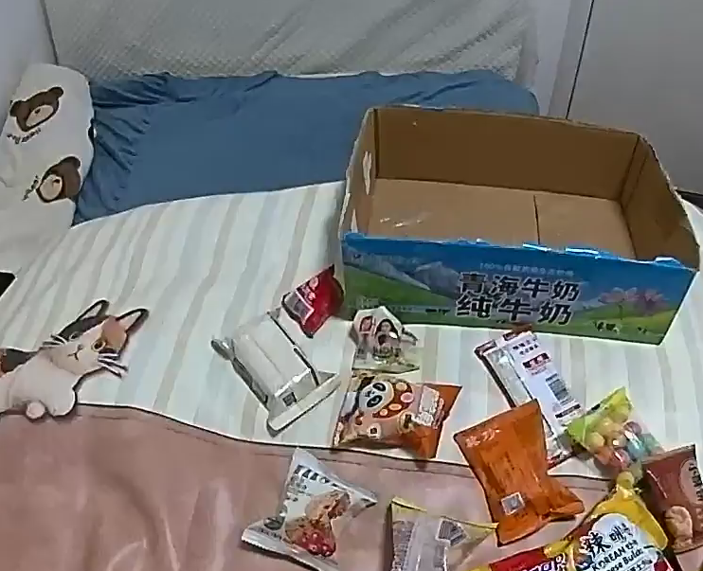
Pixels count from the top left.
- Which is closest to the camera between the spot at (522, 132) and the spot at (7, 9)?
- the spot at (522, 132)
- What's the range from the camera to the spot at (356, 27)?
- ~6.1 ft
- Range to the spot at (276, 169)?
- ~5.0 ft
